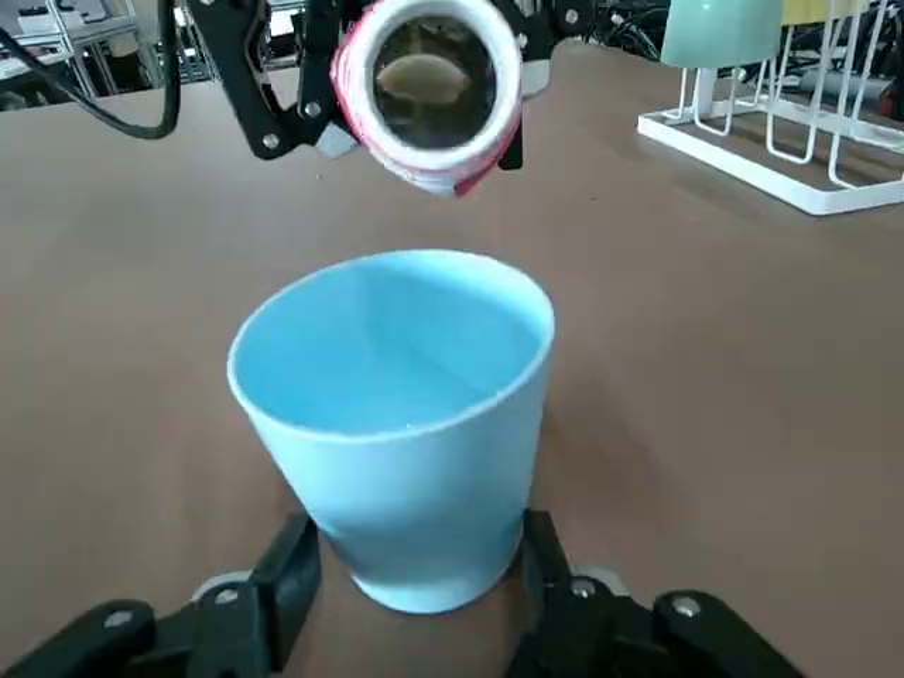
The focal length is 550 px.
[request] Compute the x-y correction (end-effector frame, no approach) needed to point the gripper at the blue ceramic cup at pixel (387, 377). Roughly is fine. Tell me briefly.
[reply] 12 mm to the left and 41 mm up.
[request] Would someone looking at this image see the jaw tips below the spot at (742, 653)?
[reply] No.
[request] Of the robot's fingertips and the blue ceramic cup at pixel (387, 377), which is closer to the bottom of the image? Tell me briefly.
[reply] The robot's fingertips are nearer the bottom of the image than the blue ceramic cup at pixel (387, 377).
